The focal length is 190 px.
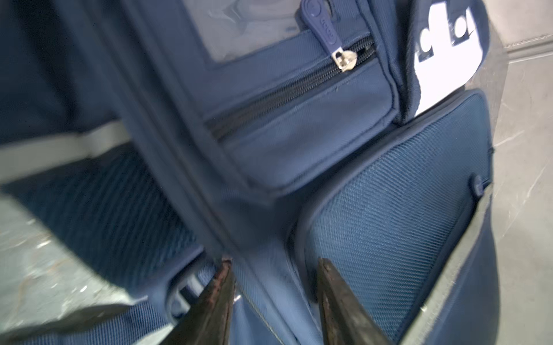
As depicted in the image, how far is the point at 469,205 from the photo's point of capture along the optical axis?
17.2 centimetres

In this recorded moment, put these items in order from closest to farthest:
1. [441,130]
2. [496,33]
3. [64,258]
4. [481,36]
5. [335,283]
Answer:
[335,283]
[64,258]
[441,130]
[481,36]
[496,33]

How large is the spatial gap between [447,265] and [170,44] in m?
0.22

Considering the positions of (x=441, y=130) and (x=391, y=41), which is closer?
(x=391, y=41)

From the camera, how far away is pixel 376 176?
0.12 metres

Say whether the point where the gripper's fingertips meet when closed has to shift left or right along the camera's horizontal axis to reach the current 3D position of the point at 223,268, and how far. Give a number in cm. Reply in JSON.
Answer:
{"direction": "left", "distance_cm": 2.2}

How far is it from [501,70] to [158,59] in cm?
77.5

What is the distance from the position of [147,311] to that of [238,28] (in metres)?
0.19

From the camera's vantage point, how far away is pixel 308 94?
0.346 feet

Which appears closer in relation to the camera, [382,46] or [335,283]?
[335,283]

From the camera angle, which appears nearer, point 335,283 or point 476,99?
point 335,283

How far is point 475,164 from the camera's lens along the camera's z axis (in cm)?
18.3

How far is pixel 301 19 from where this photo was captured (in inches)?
4.30

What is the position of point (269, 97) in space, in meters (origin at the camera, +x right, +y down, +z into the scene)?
(-0.003, -0.032, 0.095)

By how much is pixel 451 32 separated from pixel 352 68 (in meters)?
0.11

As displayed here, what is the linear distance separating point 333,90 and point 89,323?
0.703 ft

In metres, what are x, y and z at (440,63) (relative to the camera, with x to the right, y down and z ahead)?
(0.130, -0.075, 0.152)

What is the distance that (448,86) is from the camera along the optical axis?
0.16 m

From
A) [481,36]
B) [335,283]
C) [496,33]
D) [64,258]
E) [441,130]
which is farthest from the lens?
[496,33]

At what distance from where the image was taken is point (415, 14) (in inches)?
5.26

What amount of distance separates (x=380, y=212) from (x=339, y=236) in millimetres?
34

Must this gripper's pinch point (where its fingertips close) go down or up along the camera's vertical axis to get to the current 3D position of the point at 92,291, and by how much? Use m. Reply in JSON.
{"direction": "down", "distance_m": 0.029}

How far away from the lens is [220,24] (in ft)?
0.30

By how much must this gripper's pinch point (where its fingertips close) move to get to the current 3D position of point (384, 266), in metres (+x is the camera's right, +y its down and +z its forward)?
(0.070, 0.010, 0.030)

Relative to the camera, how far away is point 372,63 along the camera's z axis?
0.13m

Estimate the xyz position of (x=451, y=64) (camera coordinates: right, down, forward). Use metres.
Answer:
(0.145, -0.078, 0.160)

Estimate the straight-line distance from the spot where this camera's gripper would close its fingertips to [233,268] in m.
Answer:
0.02
